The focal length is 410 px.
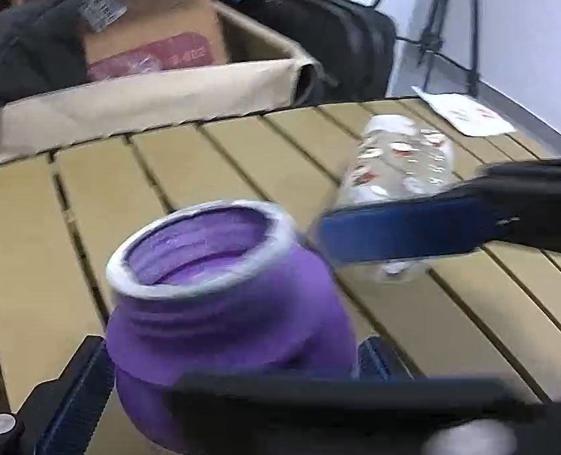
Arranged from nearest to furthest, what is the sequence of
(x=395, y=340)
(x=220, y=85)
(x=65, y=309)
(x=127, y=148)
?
1. (x=65, y=309)
2. (x=395, y=340)
3. (x=127, y=148)
4. (x=220, y=85)

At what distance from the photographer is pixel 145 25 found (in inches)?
15.57

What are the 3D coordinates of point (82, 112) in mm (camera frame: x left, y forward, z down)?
(156, 292, -93)

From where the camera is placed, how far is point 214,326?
0.252 ft

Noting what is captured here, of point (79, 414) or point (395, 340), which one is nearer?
point (79, 414)

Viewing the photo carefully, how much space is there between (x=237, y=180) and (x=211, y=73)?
0.469 ft

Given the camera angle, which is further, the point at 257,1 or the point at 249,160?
the point at 257,1

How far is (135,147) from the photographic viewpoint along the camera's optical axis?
11.12 inches

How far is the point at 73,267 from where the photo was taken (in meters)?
0.19

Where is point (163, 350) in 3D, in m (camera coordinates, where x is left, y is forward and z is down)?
(0.023, 0.077, 0.025)

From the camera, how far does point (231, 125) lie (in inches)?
12.74

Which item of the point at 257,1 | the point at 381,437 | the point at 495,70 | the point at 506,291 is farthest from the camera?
the point at 495,70

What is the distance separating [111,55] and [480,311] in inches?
16.34

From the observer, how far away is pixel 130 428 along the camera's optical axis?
142mm

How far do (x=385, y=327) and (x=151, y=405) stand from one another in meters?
0.15

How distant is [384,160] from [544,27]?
6.970ft

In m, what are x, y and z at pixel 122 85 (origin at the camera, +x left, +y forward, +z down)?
(0.129, 0.309, -0.119)

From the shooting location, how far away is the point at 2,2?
316 millimetres

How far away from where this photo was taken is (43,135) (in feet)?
0.91

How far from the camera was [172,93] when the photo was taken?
1.100ft

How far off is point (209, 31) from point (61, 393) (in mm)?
446

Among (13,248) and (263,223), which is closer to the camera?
(263,223)

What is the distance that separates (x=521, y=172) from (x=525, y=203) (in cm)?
2.8
